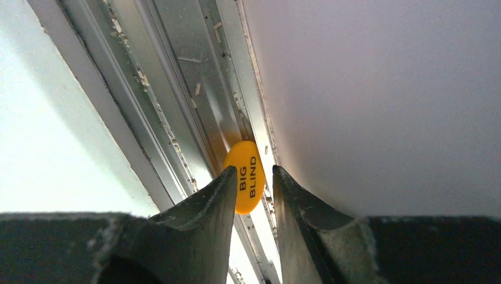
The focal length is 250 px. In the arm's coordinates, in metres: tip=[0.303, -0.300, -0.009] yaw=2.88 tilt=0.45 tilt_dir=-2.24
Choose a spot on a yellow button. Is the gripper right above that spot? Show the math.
Yellow button: at (242, 158)
Going straight down, the gripper lands at: (246, 157)
Gap right in the image ~ -0.002 m
Gap up in the image ~ -0.001 m
Image right, in the arm's axes = (cos(yaw), sin(yaw)) = (cos(2.88), sin(2.88)) = (-0.966, 0.259)
Image up, in the arm's axes = (-sin(yaw), cos(yaw)) = (-0.259, -0.966)
Move = gap right * image right + gap up * image up = -0.002 * (-0.966, 0.259) + (-0.001) * (-0.259, -0.966) = (0.002, 0.000) m
Goal = tip + move = (0.303, -0.300) + (0.002, 0.000) = (0.305, -0.300) m
Length of the move = sqrt(0.002**2 + 0.000**2) = 0.002 m
Lined up (within 0.02 m)? 0.002 < 0.02, so yes
